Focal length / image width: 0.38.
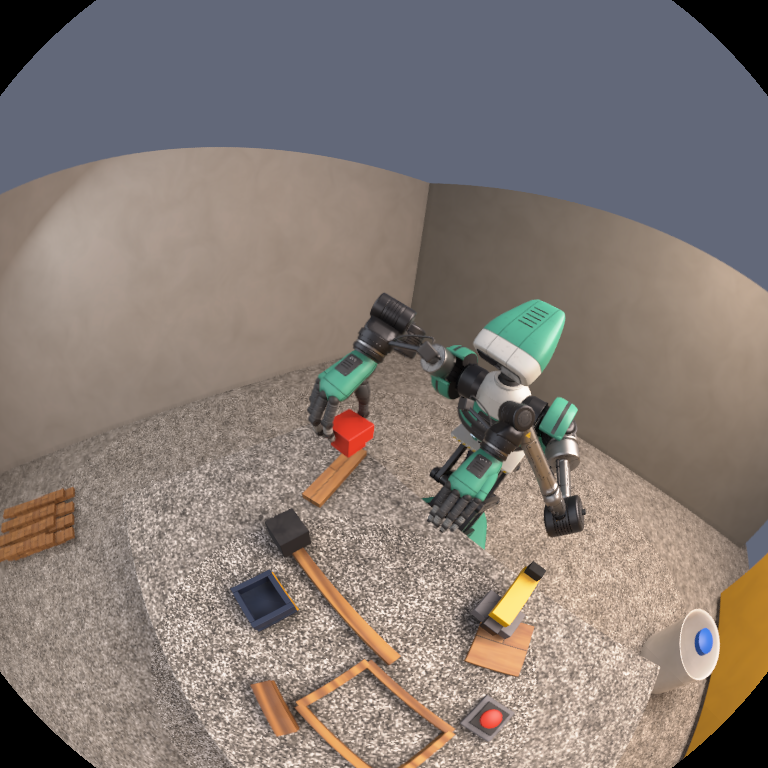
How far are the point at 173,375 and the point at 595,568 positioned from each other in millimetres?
3683

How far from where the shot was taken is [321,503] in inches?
33.48

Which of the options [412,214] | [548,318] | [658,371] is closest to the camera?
[548,318]

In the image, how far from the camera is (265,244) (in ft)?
7.208

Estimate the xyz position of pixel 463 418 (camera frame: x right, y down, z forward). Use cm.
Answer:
(27.5, 11.9, 97.1)

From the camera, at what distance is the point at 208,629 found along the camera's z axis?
1.445 ft

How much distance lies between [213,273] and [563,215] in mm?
3220

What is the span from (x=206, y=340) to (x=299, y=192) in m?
1.572

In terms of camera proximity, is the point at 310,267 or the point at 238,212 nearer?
the point at 238,212

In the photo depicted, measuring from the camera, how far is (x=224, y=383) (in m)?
2.542

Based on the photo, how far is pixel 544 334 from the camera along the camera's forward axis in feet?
2.298

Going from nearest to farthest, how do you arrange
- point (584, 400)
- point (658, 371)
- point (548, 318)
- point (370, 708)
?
point (370, 708)
point (548, 318)
point (658, 371)
point (584, 400)

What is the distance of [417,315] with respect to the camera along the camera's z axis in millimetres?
3870

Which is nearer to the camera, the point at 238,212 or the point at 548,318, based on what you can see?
the point at 548,318

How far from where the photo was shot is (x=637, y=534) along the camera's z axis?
149.6cm

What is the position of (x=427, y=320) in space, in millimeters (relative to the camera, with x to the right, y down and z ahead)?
(580, -847, 3767)

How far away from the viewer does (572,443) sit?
0.678 m

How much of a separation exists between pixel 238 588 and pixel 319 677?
0.294 m

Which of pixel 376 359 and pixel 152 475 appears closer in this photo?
pixel 376 359

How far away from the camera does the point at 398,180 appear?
272.9 centimetres

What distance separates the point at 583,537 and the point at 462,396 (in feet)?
5.493

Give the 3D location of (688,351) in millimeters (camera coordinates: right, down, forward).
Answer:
(2684, -286, 1519)

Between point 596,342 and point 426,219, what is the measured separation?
2.484 meters
